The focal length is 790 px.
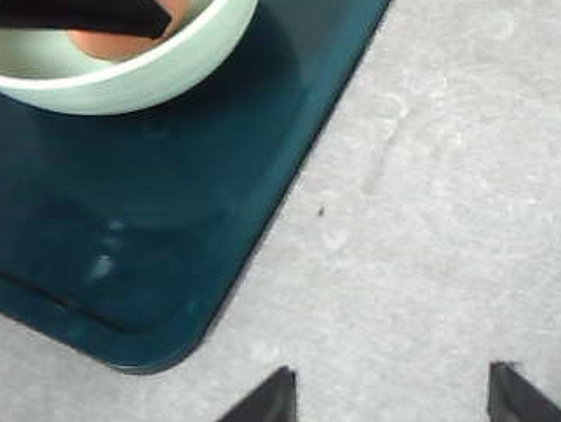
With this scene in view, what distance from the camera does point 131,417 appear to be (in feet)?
0.969

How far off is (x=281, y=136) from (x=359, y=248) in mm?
59

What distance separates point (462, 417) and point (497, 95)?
0.135 meters

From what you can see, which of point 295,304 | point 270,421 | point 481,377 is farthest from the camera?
point 295,304

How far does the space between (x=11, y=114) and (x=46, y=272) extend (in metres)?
0.076

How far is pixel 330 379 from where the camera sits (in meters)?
0.289

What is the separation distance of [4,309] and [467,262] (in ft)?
0.573

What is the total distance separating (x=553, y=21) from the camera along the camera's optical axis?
336 millimetres

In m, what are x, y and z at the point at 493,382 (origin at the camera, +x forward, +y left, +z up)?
(0.117, -0.032, -0.026)

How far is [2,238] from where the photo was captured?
1.079 ft

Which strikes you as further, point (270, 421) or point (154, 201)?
point (154, 201)

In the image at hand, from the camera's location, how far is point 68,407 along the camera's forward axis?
301mm

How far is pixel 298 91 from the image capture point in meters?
0.337

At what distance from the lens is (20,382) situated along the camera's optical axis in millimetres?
307

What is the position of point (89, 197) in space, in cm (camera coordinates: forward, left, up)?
(33.0, 7.5, 0.5)

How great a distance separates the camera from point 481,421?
274 millimetres

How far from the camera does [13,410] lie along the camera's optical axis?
304 mm

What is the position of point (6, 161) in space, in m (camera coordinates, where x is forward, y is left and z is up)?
(0.343, 0.111, 0.021)

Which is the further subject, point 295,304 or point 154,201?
point 154,201

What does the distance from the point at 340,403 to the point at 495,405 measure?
181mm

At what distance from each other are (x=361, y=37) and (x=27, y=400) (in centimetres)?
19.4

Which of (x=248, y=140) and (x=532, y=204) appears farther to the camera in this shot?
(x=248, y=140)

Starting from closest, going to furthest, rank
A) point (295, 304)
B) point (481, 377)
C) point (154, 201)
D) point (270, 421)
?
point (270, 421) → point (481, 377) → point (295, 304) → point (154, 201)
